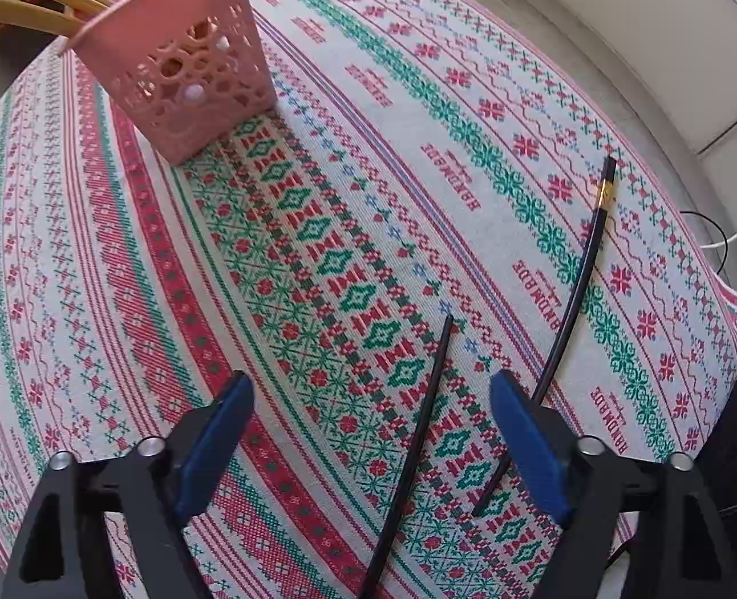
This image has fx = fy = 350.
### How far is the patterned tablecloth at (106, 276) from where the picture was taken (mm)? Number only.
148

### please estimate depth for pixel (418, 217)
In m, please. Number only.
0.15

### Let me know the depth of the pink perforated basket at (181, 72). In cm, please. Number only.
11

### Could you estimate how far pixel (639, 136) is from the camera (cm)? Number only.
48

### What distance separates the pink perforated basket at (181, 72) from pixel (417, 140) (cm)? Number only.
12

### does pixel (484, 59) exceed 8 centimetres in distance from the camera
Yes

